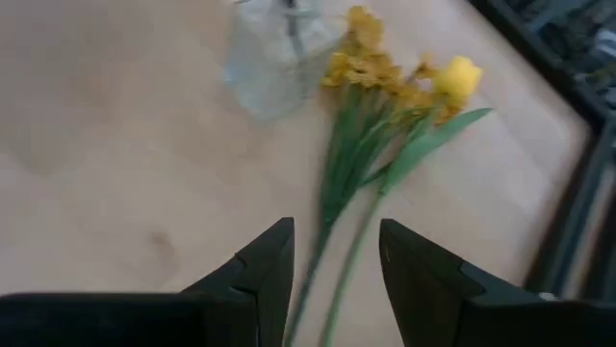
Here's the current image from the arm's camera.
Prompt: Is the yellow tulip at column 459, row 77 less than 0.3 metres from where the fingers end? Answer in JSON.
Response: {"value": true}

